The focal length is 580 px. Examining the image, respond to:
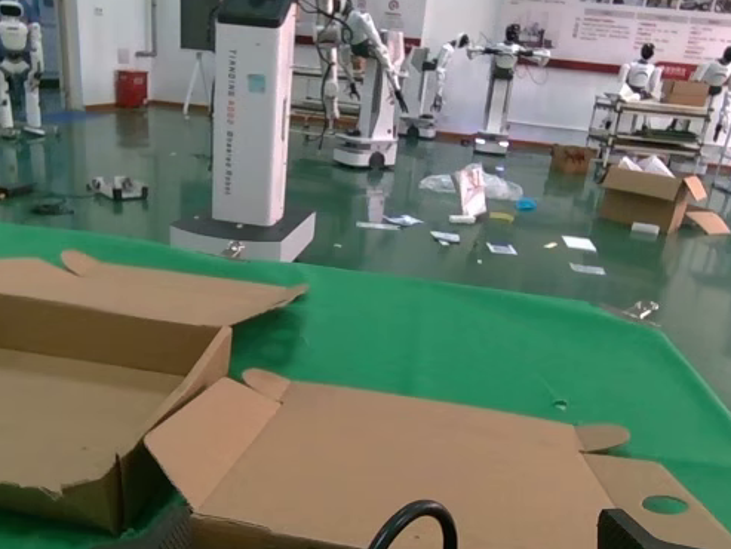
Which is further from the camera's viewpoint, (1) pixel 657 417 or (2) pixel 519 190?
(2) pixel 519 190

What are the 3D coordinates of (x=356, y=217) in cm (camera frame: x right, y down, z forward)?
(-6.2, -38.6, 395.1)

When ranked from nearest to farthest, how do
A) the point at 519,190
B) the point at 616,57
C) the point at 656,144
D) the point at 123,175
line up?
the point at 123,175 < the point at 519,190 < the point at 656,144 < the point at 616,57

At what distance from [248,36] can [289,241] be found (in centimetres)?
87.2

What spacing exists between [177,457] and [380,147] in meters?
5.50

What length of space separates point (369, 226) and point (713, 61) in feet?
14.88

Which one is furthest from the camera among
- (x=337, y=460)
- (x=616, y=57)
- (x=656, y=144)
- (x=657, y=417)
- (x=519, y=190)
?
(x=616, y=57)

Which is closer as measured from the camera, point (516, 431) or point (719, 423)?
point (516, 431)

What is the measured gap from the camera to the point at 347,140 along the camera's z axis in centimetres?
557.1

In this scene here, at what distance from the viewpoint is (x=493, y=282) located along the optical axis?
10.109 ft

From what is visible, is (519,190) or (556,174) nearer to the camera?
(519,190)

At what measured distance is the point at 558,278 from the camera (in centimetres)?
322.8

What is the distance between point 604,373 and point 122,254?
0.60 m

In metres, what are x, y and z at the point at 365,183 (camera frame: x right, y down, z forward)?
(-0.002, -0.773, 4.950)

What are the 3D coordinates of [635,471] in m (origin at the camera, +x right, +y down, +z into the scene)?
(0.195, 0.142, 0.421)

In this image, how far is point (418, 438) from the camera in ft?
1.36

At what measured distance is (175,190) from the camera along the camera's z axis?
13.619ft

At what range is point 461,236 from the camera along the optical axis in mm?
3778

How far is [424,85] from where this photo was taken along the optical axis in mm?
6957

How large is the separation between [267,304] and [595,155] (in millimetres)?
6491

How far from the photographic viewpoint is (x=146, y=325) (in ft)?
1.61

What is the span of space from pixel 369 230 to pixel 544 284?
3.781 feet

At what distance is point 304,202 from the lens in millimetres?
4189
